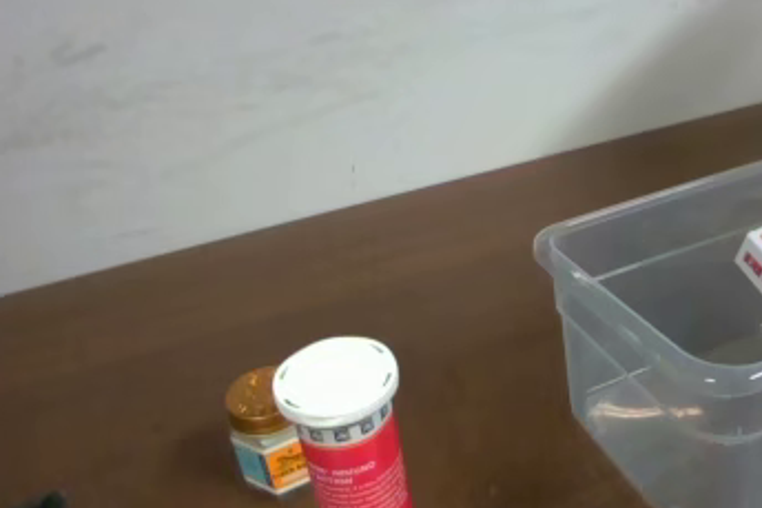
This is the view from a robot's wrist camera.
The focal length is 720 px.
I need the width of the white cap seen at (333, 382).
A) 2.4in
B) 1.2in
B
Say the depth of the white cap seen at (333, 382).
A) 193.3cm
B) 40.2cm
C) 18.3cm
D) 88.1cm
C
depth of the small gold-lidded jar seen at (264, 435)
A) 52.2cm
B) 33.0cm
B
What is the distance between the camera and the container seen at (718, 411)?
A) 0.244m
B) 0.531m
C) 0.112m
A
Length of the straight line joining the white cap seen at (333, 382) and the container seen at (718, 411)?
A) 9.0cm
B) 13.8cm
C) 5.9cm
B
